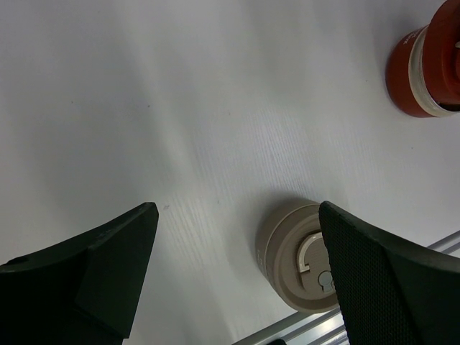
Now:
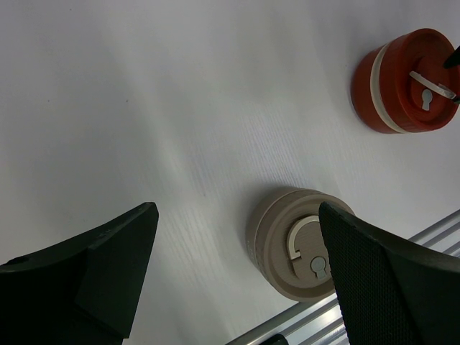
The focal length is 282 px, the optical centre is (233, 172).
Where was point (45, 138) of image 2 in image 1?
[68, 139]
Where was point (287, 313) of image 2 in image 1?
[288, 320]
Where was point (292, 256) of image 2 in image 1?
[301, 269]
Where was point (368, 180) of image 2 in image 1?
[378, 196]
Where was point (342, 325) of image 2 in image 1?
[342, 333]
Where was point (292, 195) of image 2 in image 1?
[305, 209]
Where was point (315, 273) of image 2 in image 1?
[321, 286]
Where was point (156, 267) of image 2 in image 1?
[167, 269]
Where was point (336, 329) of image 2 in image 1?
[335, 337]
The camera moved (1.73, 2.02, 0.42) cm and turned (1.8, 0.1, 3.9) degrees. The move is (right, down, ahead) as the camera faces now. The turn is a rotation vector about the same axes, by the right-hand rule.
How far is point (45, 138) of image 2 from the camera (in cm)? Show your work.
Match in image 1: (68, 139)
Lens distortion: small
With the camera's turn undone = (68, 139) rotated by (-1.8, -0.1, -3.9) degrees = (66, 159)
Parallax in x = 66 - 45 = 21 px
Pixels from centre = 66 - 233 = -167 px
Depth = (focal length × move right - pixels from centre × move ahead) / parallax = (282 × 1.73 - (-167) × 0.42) / 21 = (487.86 - (-70.14)) / 21 = 558 / 21 = 26.6 cm
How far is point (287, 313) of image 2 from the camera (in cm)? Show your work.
Match in image 1: (288, 320)
Lens distortion: small
With the camera's turn undone = (288, 320) rotated by (-1.8, -0.1, -3.9) degrees = (299, 327)
Parallax in y = 327 - 313 = 14 px
Pixels from centre = 327 - 172 = 155 px
Depth = (focal length × move down - pixels from centre × move ahead) / parallax = (282 × 2.02 - 155 × 0.42) / 14 = (569.64 - 65.1) / 14 = 504.54 / 14 = 36.0 cm
